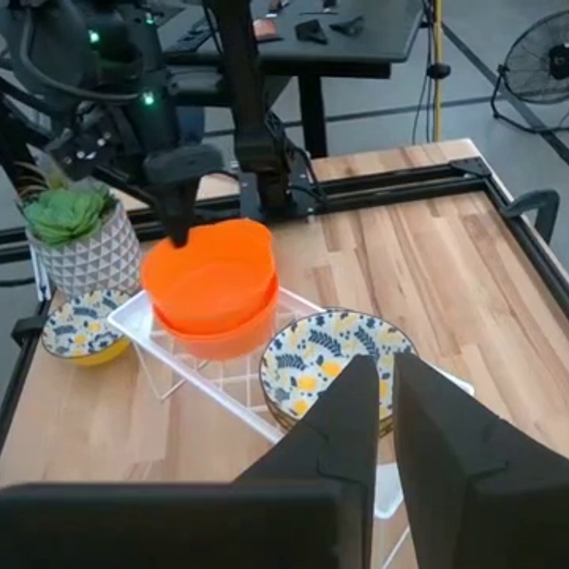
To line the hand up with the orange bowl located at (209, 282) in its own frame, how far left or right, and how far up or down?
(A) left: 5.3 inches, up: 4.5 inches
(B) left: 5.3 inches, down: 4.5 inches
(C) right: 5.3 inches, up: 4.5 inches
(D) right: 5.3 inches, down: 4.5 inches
B
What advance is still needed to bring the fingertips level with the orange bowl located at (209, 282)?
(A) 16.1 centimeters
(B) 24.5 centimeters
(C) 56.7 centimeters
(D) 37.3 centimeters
D
